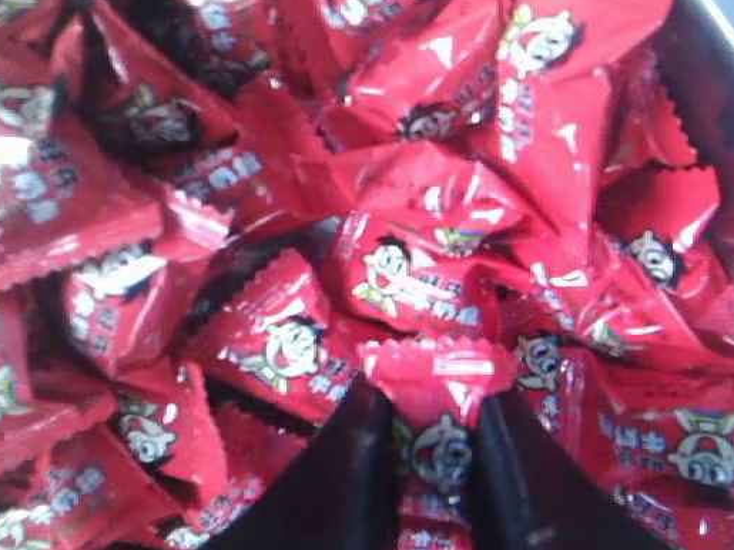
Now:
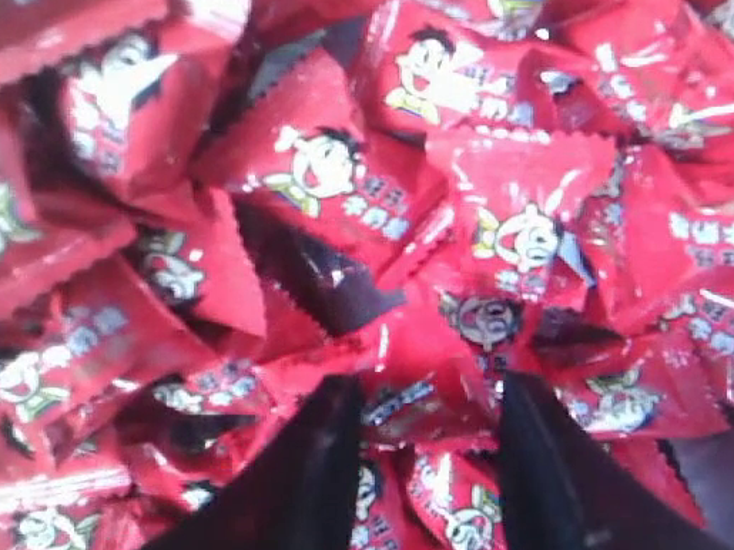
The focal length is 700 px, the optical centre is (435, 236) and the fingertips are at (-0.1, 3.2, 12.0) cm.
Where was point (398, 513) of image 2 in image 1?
out of view
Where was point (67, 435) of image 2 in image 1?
out of view
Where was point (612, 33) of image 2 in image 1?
[543, 257]
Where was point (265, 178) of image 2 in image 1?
[242, 359]
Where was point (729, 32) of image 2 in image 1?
[643, 263]
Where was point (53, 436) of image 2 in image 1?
out of view
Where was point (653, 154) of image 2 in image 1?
[584, 357]
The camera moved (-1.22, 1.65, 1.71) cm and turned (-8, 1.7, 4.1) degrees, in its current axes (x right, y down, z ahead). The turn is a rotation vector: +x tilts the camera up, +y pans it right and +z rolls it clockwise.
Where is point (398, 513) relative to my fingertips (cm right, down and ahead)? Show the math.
Same point in image 1: out of view, so can't triangulate
Estimated depth ≈ 14.5 cm
Right of the camera = (x - centre x) * depth / focal length = (398 - 435) * 14.5 / 700 = -0.8 cm
Down from the camera = (y - centre y) * depth / focal length = (513 - 236) * 14.5 / 700 = 5.7 cm
Offset = (right, down, depth) - fingertips = (-0.8, 5.7, 14.5) - (-0.1, 3.2, 12.0) = (-0.7, 2.5, 2.5) cm
Between the fingers? no
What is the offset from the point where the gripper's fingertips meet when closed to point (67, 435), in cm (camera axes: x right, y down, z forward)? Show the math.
Same point in image 1: out of view, so can't triangulate
Estimated depth ≈ 12.4 cm
Right of the camera = (x - centre x) * depth / focal length = (67 - 435) * 12.4 / 700 = -6.5 cm
Down from the camera = (y - centre y) * depth / focal length = (435 - 236) * 12.4 / 700 = 3.5 cm
Offset = (right, down, depth) - fingertips = (-6.5, 3.5, 12.4) - (-0.1, 3.2, 12.0) = (-6.4, 0.3, 0.4) cm
Between the fingers? no
